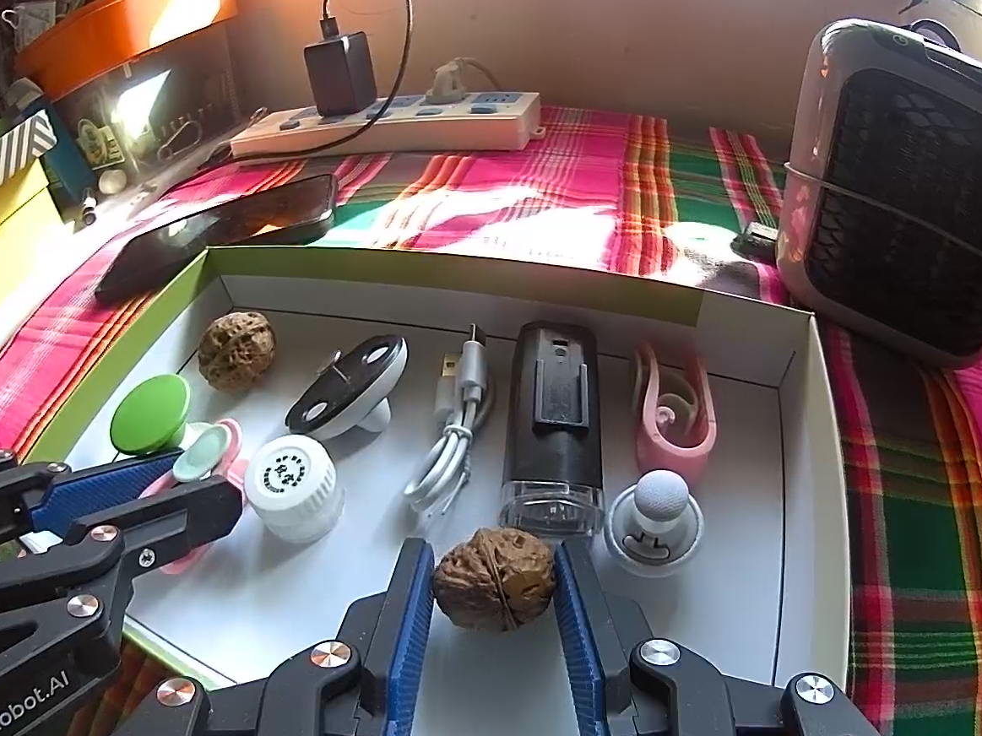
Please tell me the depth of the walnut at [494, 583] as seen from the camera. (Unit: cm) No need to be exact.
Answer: about 10 centimetres
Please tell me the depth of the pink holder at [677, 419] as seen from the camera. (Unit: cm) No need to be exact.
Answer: about 14 centimetres
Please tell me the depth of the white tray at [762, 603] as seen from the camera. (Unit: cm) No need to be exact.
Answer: about 12 centimetres
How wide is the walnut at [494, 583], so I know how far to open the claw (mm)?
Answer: about 25 millimetres
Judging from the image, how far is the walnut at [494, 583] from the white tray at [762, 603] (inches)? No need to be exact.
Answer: about 3 inches
